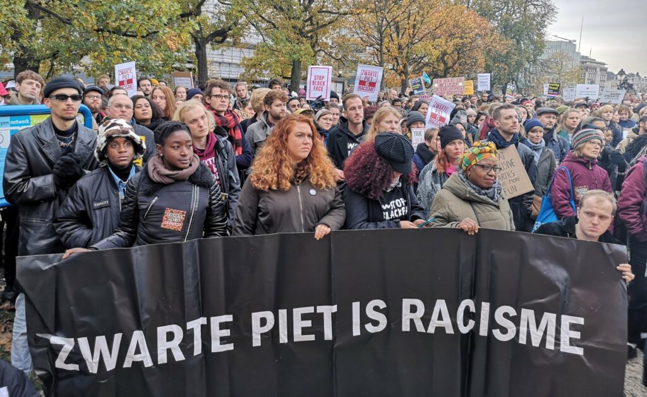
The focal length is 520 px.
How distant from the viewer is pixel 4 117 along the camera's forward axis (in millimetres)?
4680

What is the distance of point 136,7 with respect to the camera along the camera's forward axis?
11.6m

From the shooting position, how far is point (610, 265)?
9.80 ft

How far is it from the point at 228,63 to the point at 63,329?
1641 inches

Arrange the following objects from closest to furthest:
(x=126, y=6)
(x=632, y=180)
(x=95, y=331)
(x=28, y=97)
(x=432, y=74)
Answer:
(x=95, y=331) < (x=632, y=180) < (x=28, y=97) < (x=126, y=6) < (x=432, y=74)

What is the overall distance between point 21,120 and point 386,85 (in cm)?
3840

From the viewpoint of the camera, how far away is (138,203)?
329 cm

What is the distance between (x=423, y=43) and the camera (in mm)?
32719

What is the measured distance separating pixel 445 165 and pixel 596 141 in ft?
5.33

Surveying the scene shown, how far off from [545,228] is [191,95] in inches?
216

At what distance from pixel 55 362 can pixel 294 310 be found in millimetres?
1325

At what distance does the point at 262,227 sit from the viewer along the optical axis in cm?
355

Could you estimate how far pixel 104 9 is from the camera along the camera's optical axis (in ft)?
37.0

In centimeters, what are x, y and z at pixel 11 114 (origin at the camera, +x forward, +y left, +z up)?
(471, 285, 77)

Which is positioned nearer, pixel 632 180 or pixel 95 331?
pixel 95 331

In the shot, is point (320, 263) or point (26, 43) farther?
point (26, 43)

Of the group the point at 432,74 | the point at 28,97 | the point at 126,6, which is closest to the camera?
the point at 28,97

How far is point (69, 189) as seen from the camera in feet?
12.0

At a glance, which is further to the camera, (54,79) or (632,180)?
(632,180)

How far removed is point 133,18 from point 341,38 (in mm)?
20285

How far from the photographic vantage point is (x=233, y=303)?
3.06 metres

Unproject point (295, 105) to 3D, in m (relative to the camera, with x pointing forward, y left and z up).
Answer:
(8.64, 0.47, 1.56)

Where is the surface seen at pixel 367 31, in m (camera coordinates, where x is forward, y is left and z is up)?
(30.53, -2.60, 9.87)
